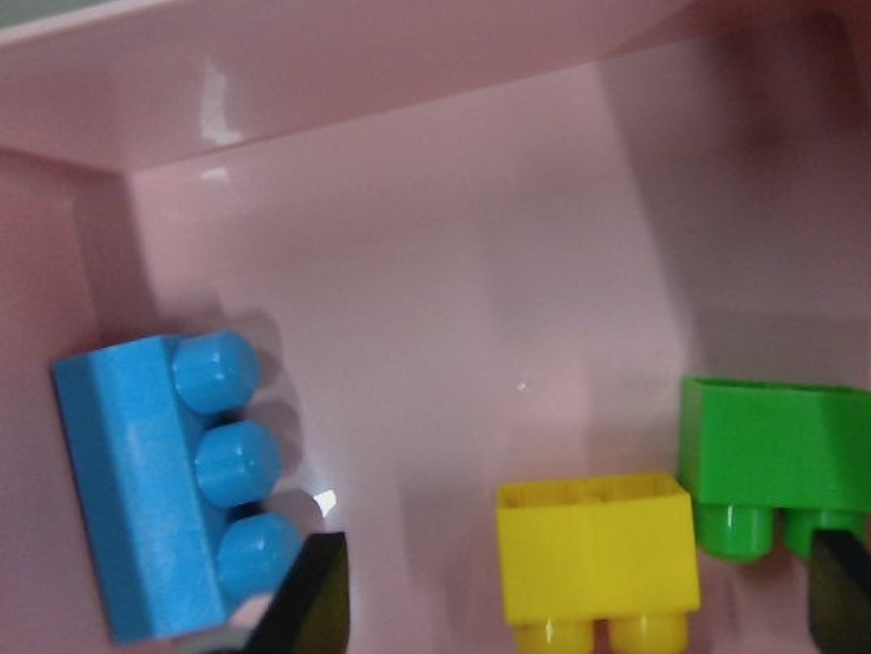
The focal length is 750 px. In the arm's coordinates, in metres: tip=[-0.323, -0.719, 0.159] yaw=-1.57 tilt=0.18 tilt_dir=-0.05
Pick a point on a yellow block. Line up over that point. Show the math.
Yellow block: pixel (590, 547)
Where the gripper would land: (560, 449)
Gap right in the image ≈ 0.007 m
Gap up in the image ≈ -0.023 m
Image right, in the arm's axes = (cos(yaw), sin(yaw)) = (cos(-1.57), sin(-1.57)) = (0.001, -1.000)
Image up, in the arm's axes = (-sin(yaw), cos(yaw)) = (1.000, 0.001)
Move = gap right × image right + gap up × image up = 0.007 × (0.001, -1.000) + (-0.023) × (1.000, 0.001) = (-0.023, -0.007) m
Target = tip + move = (-0.323, -0.719) + (-0.023, -0.007) = (-0.346, -0.726) m
Distance to move = √((-0.023)² + (-0.007)²) = 0.024 m
Already lined up (within 0.02 m)? 0.024 ≥ 0.02, so no
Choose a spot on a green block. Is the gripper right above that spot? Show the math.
Green block: pixel (803, 451)
Where the gripper would land: (560, 449)
Gap right in the image ≈ 0.071 m
Gap up in the image ≈ 0.005 m
Image right, in the arm's axes = (cos(yaw), sin(yaw)) = (cos(-1.57), sin(-1.57)) = (0.001, -1.000)
Image up, in the arm's axes = (-sin(yaw), cos(yaw)) = (1.000, 0.001)
Move = gap right × image right + gap up × image up = 0.071 × (0.001, -1.000) + 0.005 × (1.000, 0.001) = (0.005, -0.071) m
Target = tip + move = (-0.323, -0.719) + (0.005, -0.071) = (-0.318, -0.790) m
Distance to move = √(0.005² + (-0.071)²) = 0.071 m
Lined up (within 0.02 m)? 0.071 ≥ 0.02, so no
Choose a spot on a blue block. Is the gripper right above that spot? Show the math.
Blue block: pixel (168, 474)
Where the gripper would land: (560, 449)
Gap right in the image ≈ -0.124 m
Gap up in the image ≈ 0.001 m
Image right, in the arm's axes = (cos(yaw), sin(yaw)) = (cos(-1.57), sin(-1.57)) = (0.001, -1.000)
Image up, in the arm's axes = (-sin(yaw), cos(yaw)) = (1.000, 0.001)
Move = gap right × image right + gap up × image up = -0.124 × (0.001, -1.000) + 0.001 × (1.000, 0.001) = (0.001, 0.124) m
Target = tip + move = (-0.323, -0.719) + (0.001, 0.124) = (-0.322, -0.595) m
Distance to move = √(0.001² + 0.124²) = 0.124 m
Lined up (within 0.02 m)? 0.124 ≥ 0.02, so no
